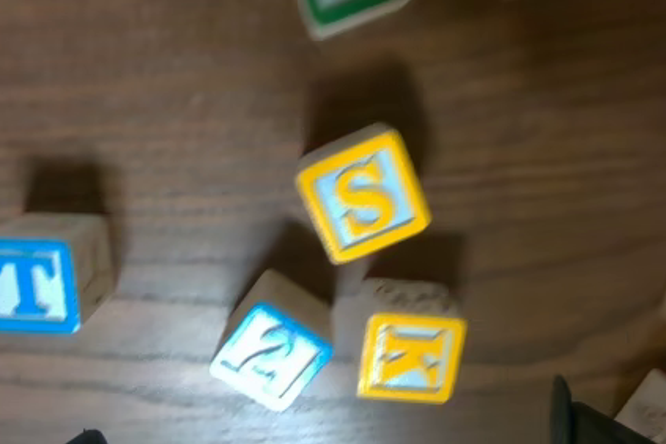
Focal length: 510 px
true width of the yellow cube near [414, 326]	3.1 cm
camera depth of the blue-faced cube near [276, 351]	16.1 cm
